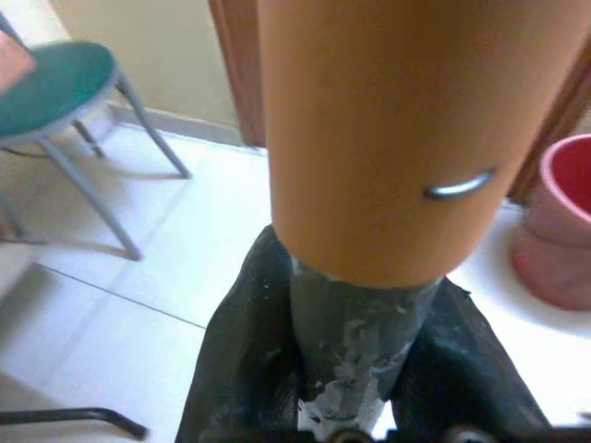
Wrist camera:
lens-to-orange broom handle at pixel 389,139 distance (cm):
4.7
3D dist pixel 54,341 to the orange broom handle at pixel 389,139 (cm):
105.5
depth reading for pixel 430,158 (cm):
4.8
